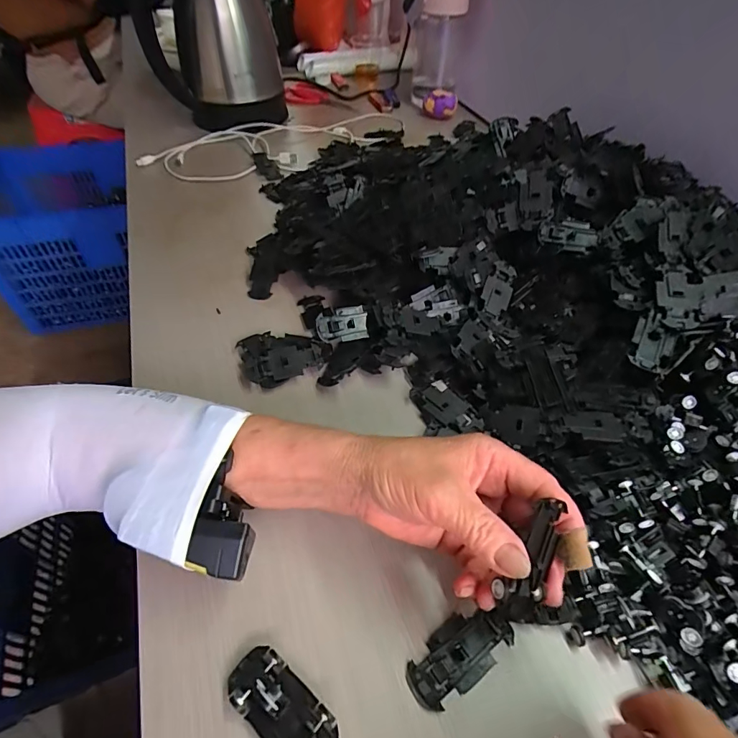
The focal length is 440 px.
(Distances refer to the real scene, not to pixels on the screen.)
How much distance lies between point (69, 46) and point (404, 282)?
130.6cm

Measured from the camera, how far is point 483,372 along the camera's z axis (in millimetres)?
367

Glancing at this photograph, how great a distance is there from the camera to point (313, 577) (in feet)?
0.91

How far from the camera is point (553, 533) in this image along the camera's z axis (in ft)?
0.77

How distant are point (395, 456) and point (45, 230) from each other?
128.4 cm

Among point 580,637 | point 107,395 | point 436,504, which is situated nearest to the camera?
point 436,504

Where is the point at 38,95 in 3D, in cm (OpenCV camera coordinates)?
(-96.9, -80.0, 128.1)

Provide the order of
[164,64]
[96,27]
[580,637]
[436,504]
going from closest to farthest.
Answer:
[436,504], [580,637], [164,64], [96,27]

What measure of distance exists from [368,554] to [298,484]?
6.8 cm

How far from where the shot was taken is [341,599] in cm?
27.0

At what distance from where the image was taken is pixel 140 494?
24.7 centimetres

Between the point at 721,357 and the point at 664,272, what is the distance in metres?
0.09

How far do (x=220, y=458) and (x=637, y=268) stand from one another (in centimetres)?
37.8

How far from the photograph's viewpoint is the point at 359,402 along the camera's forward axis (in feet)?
1.22

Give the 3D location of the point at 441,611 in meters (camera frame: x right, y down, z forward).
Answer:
(0.044, 0.147, 0.266)

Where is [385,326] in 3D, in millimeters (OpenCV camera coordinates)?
(15, -38, 386)

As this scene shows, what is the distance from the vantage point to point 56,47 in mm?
1139

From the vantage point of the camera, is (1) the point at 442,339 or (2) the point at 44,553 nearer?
(1) the point at 442,339

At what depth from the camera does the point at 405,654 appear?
25.2 cm

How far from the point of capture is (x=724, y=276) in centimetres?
35.4

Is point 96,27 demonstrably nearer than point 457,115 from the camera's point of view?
No

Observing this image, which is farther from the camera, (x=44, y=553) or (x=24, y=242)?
(x=24, y=242)

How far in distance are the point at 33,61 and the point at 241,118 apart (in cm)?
98.7
